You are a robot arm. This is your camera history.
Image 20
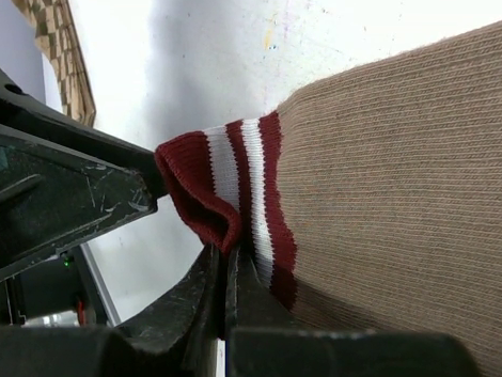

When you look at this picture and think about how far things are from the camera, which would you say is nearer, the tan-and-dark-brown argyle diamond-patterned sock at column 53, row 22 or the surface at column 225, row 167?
The surface at column 225, row 167

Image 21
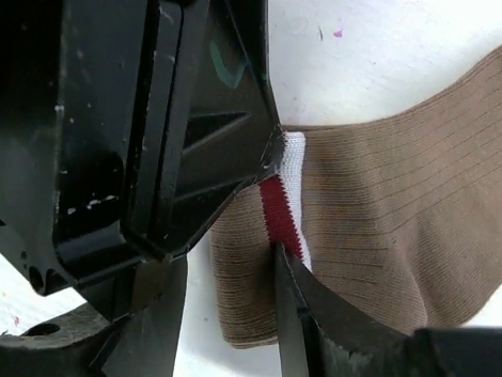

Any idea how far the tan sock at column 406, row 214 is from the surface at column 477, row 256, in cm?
~4cm

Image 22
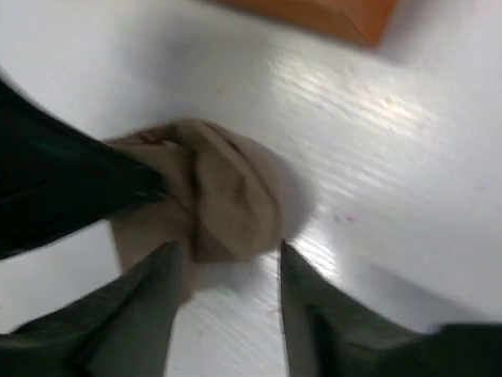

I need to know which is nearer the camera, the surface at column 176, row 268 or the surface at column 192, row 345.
The surface at column 176, row 268

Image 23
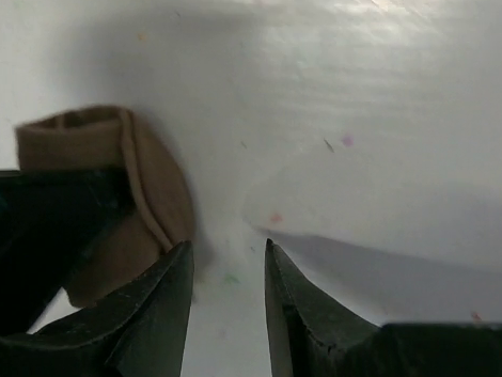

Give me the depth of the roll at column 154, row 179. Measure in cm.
~17cm

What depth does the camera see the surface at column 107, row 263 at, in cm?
~17cm

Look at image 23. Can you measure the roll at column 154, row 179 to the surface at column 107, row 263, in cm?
~4cm

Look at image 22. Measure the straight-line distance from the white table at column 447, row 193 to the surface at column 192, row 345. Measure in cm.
~16cm

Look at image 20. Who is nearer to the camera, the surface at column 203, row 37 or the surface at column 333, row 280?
The surface at column 333, row 280

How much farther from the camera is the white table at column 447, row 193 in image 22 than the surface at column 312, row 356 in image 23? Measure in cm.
11cm

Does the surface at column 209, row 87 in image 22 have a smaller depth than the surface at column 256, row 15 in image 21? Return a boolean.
False

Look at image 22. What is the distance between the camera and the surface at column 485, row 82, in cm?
~16cm

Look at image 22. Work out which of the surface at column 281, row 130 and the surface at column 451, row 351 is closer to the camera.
The surface at column 451, row 351

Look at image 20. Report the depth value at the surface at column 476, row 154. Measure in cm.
~8cm

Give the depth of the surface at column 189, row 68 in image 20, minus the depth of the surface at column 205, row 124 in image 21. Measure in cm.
9cm

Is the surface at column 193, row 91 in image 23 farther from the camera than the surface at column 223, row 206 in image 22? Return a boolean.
False

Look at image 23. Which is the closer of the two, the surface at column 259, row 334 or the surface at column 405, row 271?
The surface at column 405, row 271

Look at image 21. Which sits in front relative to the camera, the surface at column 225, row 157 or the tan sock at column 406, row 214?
The surface at column 225, row 157

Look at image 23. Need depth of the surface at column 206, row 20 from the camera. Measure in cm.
~15cm

